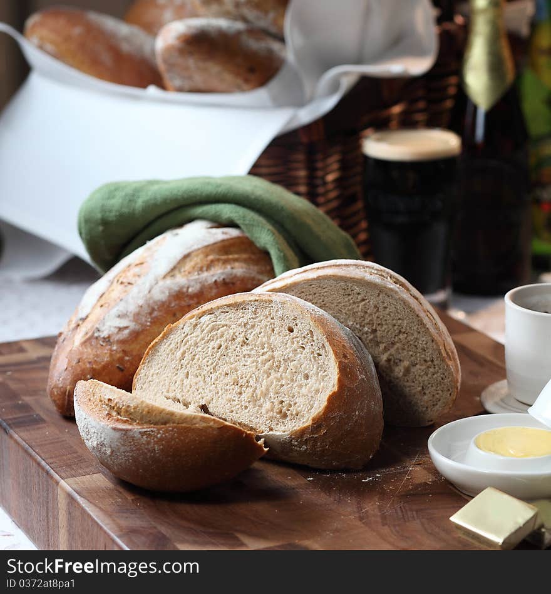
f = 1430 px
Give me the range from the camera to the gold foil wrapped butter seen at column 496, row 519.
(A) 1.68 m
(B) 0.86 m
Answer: B
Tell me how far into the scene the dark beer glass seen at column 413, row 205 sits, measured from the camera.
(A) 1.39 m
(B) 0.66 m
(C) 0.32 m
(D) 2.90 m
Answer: A
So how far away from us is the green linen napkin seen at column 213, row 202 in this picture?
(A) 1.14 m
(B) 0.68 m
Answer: A
